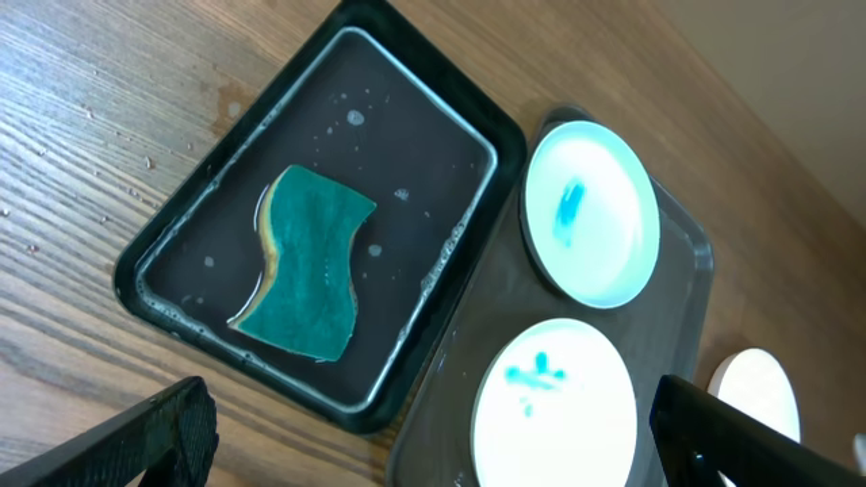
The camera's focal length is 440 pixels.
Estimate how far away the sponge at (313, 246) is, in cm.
28.0
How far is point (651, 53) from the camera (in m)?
0.55
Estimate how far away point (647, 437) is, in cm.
44.8
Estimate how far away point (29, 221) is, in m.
0.24
